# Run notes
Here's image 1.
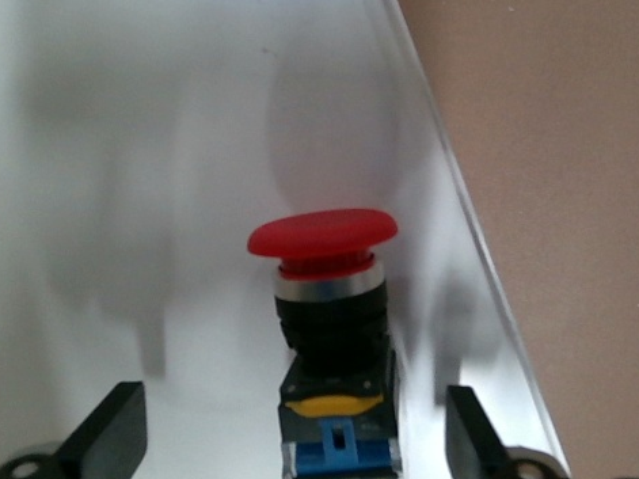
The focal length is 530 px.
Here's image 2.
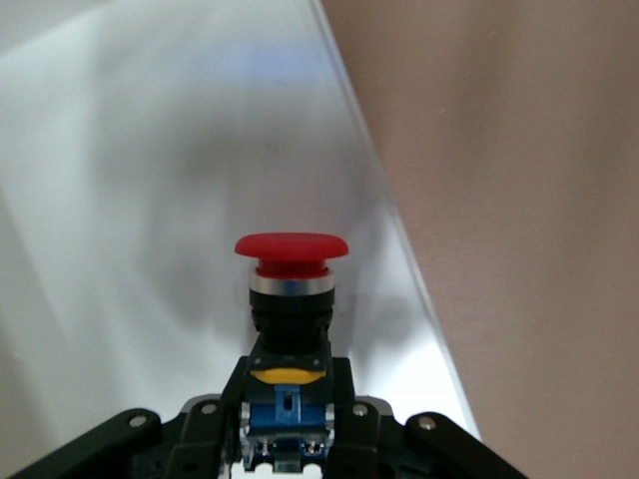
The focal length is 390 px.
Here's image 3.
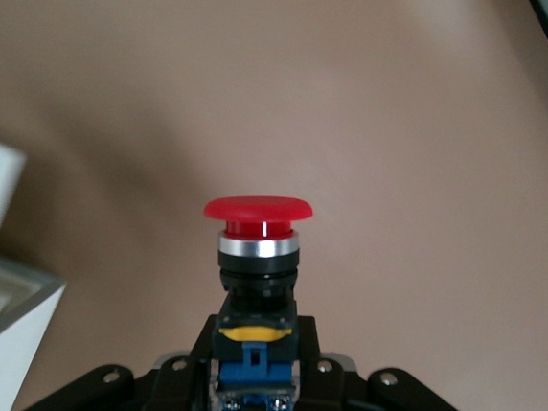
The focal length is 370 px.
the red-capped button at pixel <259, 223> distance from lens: 5.2 inches.
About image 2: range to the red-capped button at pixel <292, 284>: 5.2 inches.
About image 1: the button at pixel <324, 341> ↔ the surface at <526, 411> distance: 2.7 inches.
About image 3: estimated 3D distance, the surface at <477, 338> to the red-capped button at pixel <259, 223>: 17.6 inches.
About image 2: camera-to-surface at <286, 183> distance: 7.0 inches.
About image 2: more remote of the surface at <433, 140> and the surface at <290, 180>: The surface at <433, 140>.
